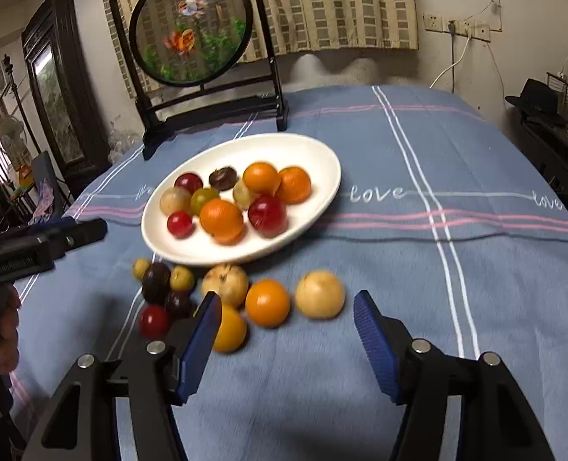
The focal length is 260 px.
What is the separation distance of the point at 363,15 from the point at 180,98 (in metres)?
0.718

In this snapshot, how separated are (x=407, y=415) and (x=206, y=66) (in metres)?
0.622

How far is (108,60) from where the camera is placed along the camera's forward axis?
100.5 centimetres

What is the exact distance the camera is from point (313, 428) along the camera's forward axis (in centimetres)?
13.2

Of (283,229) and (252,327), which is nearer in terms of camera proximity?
(252,327)

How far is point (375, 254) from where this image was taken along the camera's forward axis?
225 millimetres

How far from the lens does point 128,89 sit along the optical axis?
3.542ft

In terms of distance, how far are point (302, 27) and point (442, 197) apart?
101.2 centimetres

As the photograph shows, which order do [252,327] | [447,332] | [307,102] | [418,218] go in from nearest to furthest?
[447,332], [252,327], [418,218], [307,102]

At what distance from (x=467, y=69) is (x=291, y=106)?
92.8 cm

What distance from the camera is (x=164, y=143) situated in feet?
1.885

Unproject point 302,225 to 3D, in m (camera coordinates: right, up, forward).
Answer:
(0.017, 0.005, 0.226)

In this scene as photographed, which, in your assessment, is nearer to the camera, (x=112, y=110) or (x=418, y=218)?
(x=418, y=218)

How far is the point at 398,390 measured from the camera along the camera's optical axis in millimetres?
60

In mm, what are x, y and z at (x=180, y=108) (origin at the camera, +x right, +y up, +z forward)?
(-562, 661, 1206)

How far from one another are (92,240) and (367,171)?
12.16 inches

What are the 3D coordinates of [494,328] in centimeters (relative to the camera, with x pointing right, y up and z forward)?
(16.6, -7.8, 14.2)

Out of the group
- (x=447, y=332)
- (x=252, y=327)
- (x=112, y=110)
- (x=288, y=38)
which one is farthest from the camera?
(x=112, y=110)

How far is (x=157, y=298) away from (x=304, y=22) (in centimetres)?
110.8

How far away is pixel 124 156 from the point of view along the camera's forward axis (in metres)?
0.582

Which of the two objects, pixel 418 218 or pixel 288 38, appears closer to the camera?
pixel 418 218

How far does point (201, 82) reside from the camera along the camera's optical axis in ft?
1.617

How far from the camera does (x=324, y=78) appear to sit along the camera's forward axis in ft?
3.306
